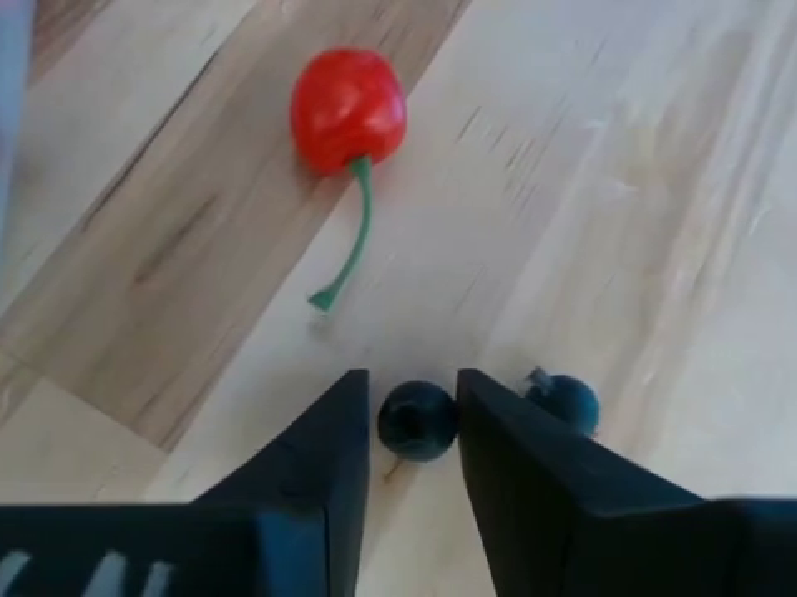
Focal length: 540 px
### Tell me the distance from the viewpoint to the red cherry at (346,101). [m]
0.104 metres.

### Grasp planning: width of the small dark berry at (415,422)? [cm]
1.5 centimetres.

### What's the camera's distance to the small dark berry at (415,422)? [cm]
10.1 centimetres.

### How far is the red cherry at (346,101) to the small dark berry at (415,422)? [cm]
6.3 centimetres.

